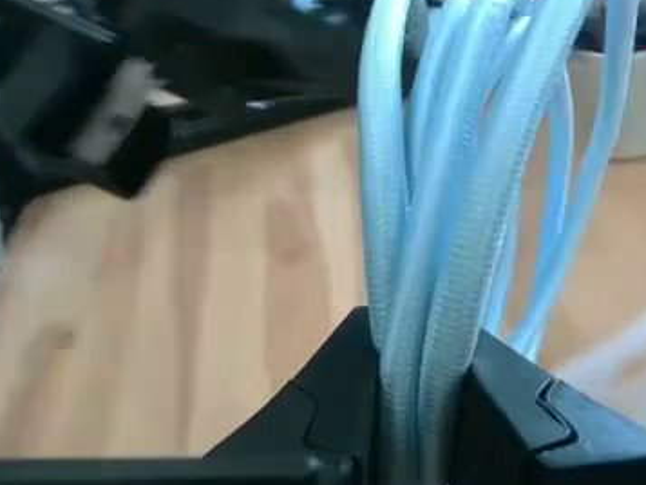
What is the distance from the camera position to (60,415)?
1.189 feet

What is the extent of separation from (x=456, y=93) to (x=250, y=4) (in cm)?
9.7

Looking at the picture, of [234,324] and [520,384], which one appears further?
[234,324]

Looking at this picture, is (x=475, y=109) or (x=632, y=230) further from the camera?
(x=632, y=230)

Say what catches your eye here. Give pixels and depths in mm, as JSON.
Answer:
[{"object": "coil together", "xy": [420, 341], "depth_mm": 81}]

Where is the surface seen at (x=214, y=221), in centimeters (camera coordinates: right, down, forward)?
(-8.3, -1.6, 46.7)

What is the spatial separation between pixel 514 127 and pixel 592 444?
0.133 feet

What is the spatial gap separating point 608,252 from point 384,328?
302 millimetres

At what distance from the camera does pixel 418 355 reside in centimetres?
8.1

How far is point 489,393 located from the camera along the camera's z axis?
0.074 metres

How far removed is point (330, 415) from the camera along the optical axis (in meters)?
0.067

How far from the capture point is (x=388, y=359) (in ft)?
0.265

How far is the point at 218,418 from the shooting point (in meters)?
0.329

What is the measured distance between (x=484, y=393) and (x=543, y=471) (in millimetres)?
15

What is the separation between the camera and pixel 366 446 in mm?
62

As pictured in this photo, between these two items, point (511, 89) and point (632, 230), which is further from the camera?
point (632, 230)

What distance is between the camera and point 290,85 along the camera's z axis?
0.185 meters

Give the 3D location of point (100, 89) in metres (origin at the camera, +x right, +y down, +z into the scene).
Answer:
(-0.063, -0.043, 0.170)
